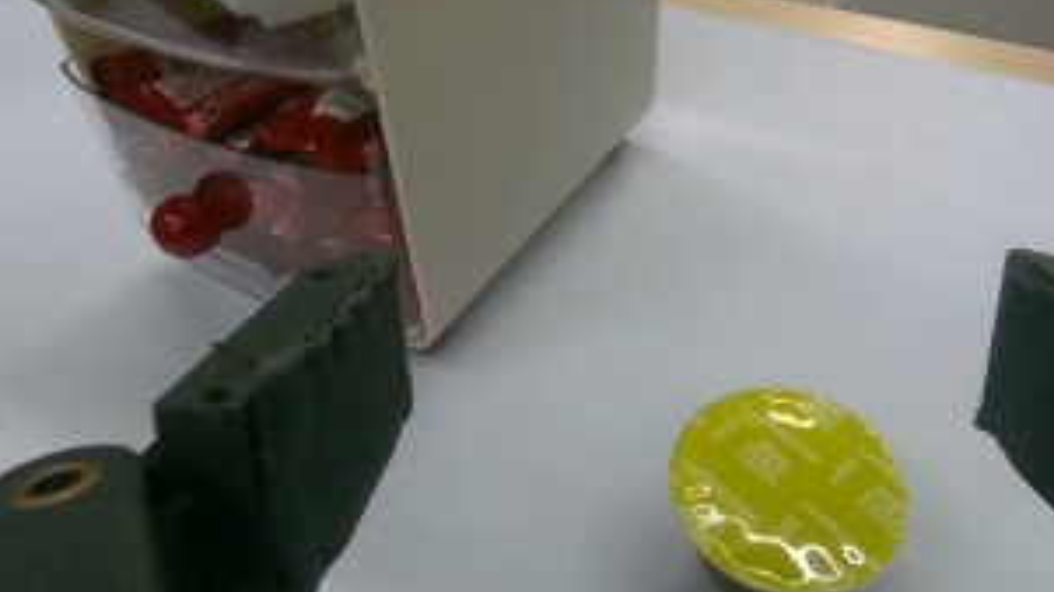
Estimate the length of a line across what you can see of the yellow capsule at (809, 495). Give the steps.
True size ≈ 5.2 cm
Opposite edges: (670, 495), (905, 495)
Apparent size = 905 − 670 = 235 px
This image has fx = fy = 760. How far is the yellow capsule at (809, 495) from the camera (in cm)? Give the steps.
Depth = focal length × true size / apparent size = 760 × 5.2 / 235 = 16.8 cm
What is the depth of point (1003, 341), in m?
0.091
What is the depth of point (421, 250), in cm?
20.2
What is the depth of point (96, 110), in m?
0.215
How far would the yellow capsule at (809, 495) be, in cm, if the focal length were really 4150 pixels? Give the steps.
Depth = focal length × true size / apparent size = 4150 × 5.2 / 235 = 91.8 cm
